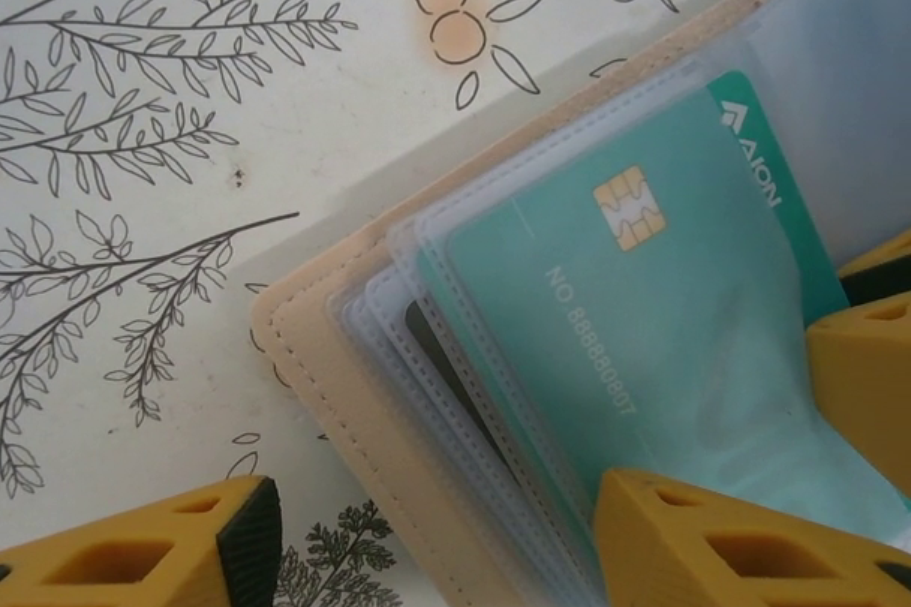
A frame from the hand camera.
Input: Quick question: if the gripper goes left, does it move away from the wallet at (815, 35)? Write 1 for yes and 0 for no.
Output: 1
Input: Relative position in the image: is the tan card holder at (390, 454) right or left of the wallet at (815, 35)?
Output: Left
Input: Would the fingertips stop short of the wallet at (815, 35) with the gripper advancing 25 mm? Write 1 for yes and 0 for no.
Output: 1
